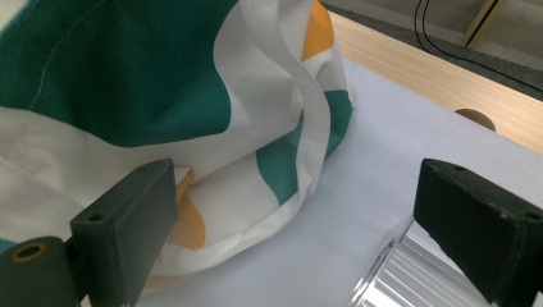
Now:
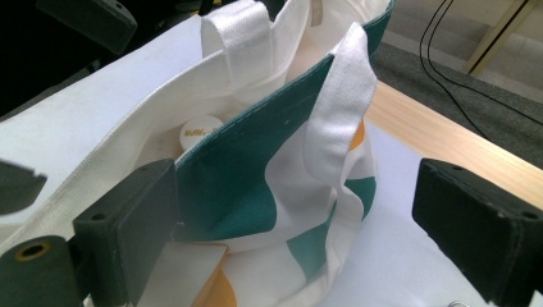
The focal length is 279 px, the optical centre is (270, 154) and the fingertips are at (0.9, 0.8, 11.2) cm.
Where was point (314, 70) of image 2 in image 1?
out of view
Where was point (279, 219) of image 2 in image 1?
[235, 114]
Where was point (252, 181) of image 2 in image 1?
[200, 66]
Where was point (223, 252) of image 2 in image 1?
[186, 173]
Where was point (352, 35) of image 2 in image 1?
out of view
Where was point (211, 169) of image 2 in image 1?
[136, 21]
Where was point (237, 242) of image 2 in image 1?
[199, 157]
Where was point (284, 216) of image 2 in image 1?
[241, 112]
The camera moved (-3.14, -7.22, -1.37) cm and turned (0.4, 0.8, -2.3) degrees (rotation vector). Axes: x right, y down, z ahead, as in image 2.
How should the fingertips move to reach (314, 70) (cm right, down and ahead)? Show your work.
Same point in image 1: out of view, so can't triangulate
Depth by eye ≈ 13.0 cm
Right of the camera = (x - centre x) * depth / focal length = (314 - 270) * 13.0 / 279 = 2.1 cm
Down from the camera = (y - centre y) * depth / focal length = (70 - 154) * 13.0 / 279 = -3.9 cm
From the fingertips = (right, down, depth) - fingertips = (2.1, -3.9, 13.0) - (0.9, 0.8, 11.2) = (1.2, -4.7, 1.8) cm
Would the fingertips close on that exact spot? no
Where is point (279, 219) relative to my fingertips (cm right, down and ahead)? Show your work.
Same point in image 1: (235, 114)
Lens distortion: small
With the camera's turn undone = (235, 114) rotated by (-0.4, -0.8, 2.3) degrees = (233, 114)
Parallax in y = 114 - 219 = -105 px
Pixels from centre = 114 - 154 = -40 px
Depth = (focal length * move down - pixels from centre * move ahead) / parallax = (279 * (-7.22) - (-40) * (-1.37)) / (-105) = (-2014.38 - 54.8) / (-105) = -2069.18 / (-105) = 19.7 cm
Right of the camera = (x - centre x) * depth / focal length = (279 - 270) * 19.7 / 279 = 0.6 cm
Down from the camera = (y - centre y) * depth / focal length = (219 - 154) * 19.7 / 279 = 4.6 cm
From the fingertips = (right, down, depth) - fingertips = (0.6, 4.6, 19.7) - (0.9, 0.8, 11.2) = (-0.3, 3.8, 8.5) cm
Would the fingertips close on that exact spot? no
